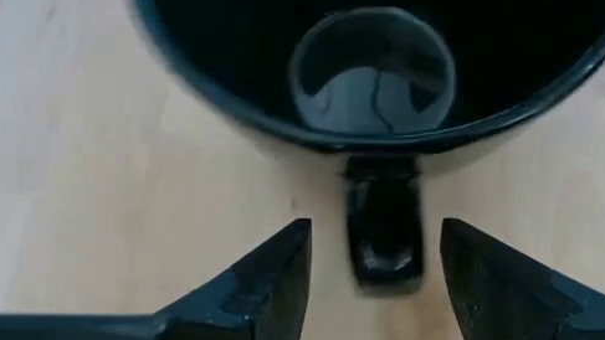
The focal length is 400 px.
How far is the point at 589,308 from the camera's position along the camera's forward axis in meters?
0.057

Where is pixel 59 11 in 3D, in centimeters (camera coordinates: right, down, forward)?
(-11.6, -7.6, 20.1)

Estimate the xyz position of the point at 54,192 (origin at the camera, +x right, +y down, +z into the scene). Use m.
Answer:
(-0.102, 0.009, 0.176)

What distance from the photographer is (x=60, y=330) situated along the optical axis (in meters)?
0.037

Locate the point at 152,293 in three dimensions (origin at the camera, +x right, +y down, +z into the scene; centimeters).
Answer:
(-5.7, 4.7, 15.9)

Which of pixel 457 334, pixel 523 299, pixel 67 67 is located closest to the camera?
pixel 523 299

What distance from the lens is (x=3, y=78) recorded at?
19.4cm

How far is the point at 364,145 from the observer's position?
72mm

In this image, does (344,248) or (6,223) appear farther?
(6,223)

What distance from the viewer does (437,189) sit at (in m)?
0.153

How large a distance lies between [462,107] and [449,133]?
8.7cm

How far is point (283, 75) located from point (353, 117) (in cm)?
3.3

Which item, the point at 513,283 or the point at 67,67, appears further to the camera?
the point at 67,67

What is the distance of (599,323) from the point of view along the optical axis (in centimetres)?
5.2

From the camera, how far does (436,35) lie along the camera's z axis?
0.514 feet

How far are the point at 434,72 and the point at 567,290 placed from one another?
11.2cm

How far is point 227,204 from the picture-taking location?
16.4cm

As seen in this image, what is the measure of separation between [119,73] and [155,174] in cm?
5.2

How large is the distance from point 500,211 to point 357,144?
0.338 ft

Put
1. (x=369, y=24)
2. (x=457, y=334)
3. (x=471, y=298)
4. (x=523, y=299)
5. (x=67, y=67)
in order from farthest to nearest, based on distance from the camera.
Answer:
(x=67, y=67)
(x=369, y=24)
(x=457, y=334)
(x=471, y=298)
(x=523, y=299)

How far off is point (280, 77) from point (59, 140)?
0.331ft

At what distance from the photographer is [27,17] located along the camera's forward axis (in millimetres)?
202

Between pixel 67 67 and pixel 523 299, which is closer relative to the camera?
pixel 523 299
